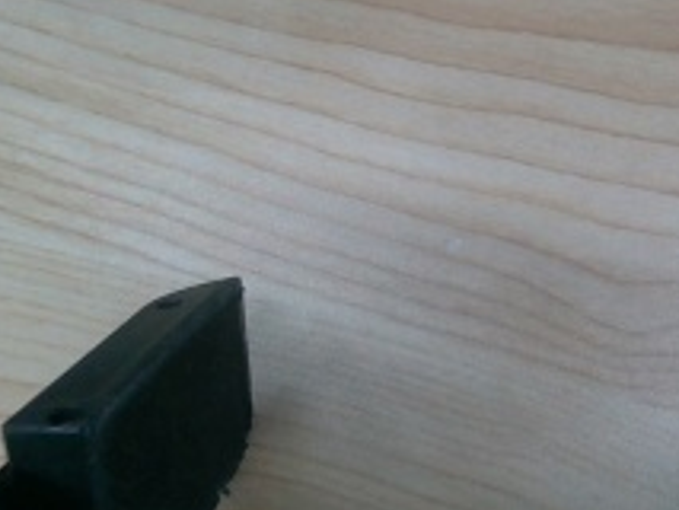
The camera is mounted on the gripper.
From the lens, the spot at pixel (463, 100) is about 130 mm away.
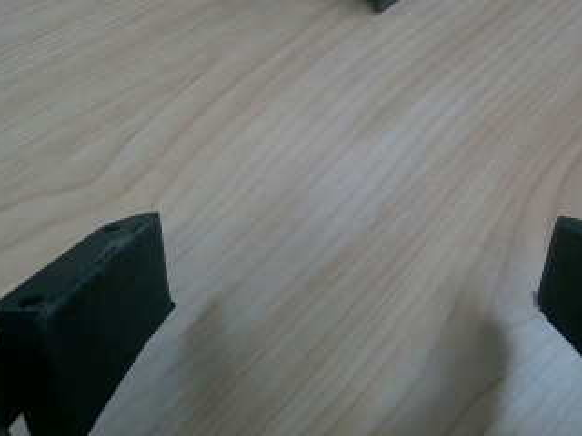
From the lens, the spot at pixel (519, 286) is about 111 mm away.
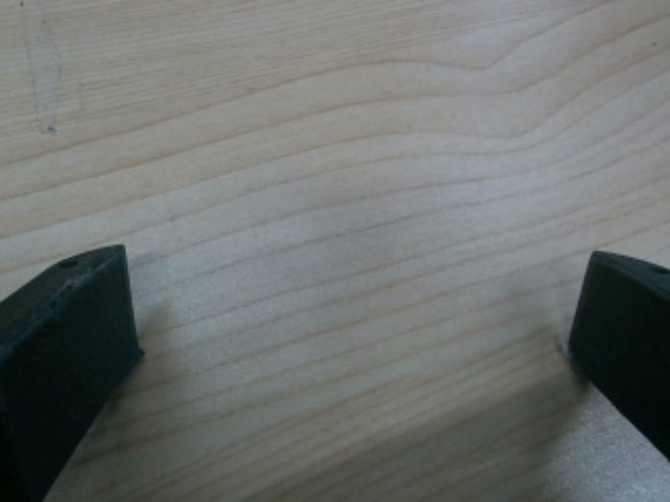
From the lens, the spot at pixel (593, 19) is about 150 mm away.
